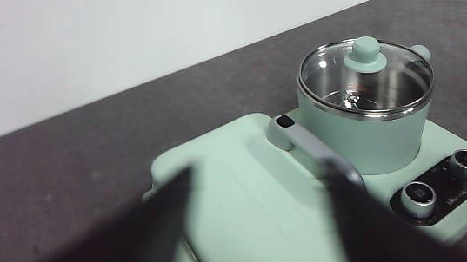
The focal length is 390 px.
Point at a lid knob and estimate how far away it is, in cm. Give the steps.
Location: (366, 59)
Endpoints: (365, 36), (365, 72)
Apparent size = 72 - 36 = 36 px
Real size: about 4.4 cm
Depth = focal length * real size / apparent size = 390 * 4.4 / 36 = 47.7 cm
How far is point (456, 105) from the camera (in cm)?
64.7
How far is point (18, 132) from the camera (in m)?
0.673
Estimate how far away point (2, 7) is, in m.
0.592
